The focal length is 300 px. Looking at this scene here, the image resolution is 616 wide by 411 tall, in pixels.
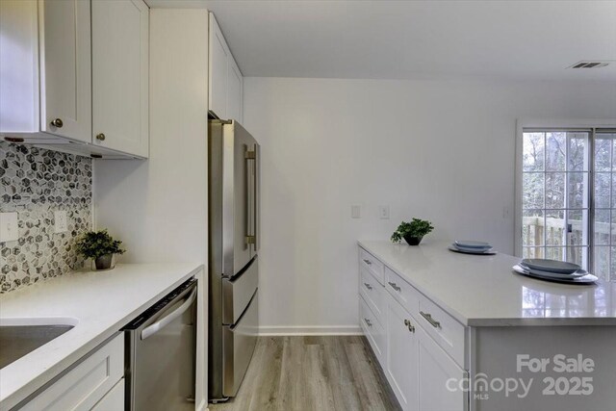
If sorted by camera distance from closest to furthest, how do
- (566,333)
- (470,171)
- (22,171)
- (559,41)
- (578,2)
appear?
1. (566,333)
2. (22,171)
3. (578,2)
4. (559,41)
5. (470,171)

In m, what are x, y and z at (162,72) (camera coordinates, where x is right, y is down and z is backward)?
(-0.85, -0.78, -1.74)

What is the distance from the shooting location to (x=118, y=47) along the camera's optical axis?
4.81 feet

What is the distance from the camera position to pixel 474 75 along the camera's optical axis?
2.71 metres

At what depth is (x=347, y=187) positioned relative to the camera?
110 inches

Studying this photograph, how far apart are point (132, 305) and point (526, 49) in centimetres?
298

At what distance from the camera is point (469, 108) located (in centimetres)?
284

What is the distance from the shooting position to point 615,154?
2.92 meters

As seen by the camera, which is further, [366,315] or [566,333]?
[366,315]

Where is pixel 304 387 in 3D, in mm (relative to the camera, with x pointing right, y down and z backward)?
(-23, 1219, -1994)

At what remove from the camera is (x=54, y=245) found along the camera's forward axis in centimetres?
146

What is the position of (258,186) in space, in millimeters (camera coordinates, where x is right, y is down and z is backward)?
(-414, -161, -2486)

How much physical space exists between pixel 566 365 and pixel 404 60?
86.9 inches

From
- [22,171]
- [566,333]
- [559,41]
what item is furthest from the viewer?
[559,41]

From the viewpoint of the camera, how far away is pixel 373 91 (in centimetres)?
279

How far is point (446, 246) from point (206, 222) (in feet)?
6.09

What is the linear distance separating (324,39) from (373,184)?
4.26 ft

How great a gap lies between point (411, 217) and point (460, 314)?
1881 mm

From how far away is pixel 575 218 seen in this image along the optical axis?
9.57ft

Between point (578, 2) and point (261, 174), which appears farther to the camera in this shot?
point (261, 174)

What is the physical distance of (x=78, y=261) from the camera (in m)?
1.63

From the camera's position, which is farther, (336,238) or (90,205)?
(336,238)

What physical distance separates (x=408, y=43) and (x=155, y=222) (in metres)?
2.10
